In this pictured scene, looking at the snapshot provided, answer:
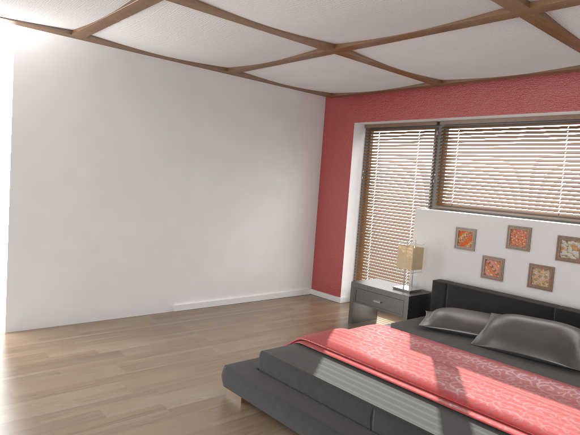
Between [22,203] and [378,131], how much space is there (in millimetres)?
3734

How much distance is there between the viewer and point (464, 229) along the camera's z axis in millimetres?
4599

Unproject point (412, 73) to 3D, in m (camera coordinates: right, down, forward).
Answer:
(1.04, -1.23, 4.28)

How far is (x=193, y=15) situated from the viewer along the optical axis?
10.3ft

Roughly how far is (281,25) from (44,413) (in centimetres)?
267

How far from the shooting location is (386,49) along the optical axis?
3583mm

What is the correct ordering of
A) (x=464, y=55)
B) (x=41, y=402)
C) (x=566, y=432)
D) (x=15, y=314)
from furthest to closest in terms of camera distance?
1. (x=15, y=314)
2. (x=464, y=55)
3. (x=41, y=402)
4. (x=566, y=432)

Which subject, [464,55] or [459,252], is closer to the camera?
[464,55]

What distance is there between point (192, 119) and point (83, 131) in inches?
42.2

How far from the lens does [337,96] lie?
5581 millimetres

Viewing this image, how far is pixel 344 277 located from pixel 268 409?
126 inches

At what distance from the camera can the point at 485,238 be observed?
14.6 feet

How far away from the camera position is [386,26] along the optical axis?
118 inches

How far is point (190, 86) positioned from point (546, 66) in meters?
3.11

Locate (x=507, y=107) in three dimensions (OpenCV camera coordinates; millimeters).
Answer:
(1915, -969, 4416)

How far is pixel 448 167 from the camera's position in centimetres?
511

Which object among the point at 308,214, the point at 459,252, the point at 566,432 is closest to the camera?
the point at 566,432

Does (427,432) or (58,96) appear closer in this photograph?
(427,432)

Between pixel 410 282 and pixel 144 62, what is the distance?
331cm

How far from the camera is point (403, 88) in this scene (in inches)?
192

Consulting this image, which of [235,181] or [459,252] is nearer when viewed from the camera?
[459,252]

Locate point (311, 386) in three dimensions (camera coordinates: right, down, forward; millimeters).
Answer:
(122, 943, 2800)

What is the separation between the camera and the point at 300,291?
20.1 ft
